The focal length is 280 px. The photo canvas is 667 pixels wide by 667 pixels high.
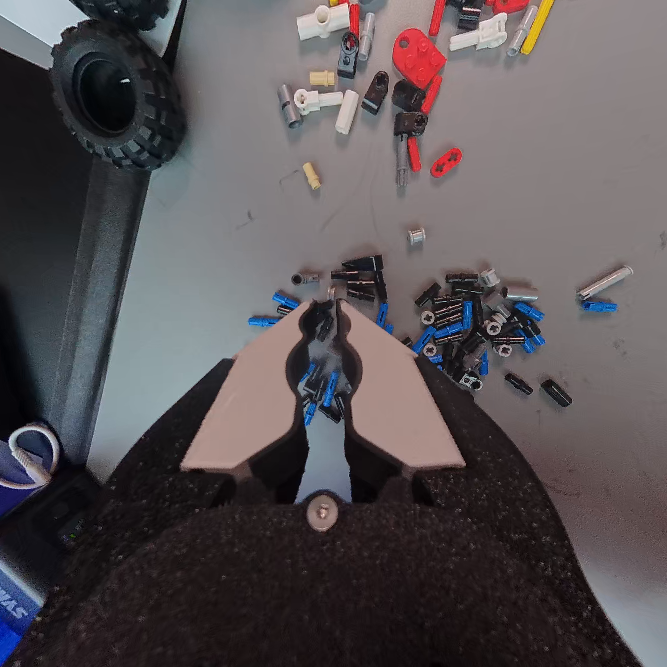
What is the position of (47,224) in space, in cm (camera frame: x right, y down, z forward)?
(-17.6, -6.7, 17.2)

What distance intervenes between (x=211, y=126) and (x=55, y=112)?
0.090 meters

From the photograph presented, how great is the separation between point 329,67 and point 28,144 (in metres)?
0.177

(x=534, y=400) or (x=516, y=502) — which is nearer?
(x=516, y=502)

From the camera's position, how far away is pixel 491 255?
0.153 meters

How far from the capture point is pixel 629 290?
0.493ft

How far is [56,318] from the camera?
0.614 feet

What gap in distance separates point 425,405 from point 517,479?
26 mm

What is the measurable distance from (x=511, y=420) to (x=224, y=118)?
240mm

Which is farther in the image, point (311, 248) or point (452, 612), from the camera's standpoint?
point (311, 248)

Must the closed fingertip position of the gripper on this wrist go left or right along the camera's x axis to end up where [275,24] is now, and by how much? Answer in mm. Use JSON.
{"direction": "left", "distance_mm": 28}

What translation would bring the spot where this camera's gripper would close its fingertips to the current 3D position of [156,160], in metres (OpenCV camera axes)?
(-0.090, -0.074, -0.010)

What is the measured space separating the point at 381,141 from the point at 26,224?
219mm

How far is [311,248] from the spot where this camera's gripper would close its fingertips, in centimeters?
3.8

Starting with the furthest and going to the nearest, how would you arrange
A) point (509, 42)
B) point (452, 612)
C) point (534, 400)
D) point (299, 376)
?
1. point (534, 400)
2. point (509, 42)
3. point (299, 376)
4. point (452, 612)

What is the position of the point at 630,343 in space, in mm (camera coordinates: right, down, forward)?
(166, 6, 157)

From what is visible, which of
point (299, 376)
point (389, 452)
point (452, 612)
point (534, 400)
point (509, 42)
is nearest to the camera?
point (452, 612)

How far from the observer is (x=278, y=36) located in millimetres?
137

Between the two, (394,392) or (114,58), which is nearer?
(394,392)

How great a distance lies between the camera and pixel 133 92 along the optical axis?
0.147 meters

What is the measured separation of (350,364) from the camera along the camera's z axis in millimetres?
107

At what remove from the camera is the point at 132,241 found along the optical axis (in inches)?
6.69

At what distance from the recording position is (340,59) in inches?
5.17

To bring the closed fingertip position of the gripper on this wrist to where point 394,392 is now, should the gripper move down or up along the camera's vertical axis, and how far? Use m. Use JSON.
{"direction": "down", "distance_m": 0.032}

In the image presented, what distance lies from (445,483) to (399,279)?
4.71 inches

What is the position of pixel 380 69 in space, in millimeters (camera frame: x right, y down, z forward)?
(23, -129, 137)

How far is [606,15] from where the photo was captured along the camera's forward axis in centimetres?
12.4
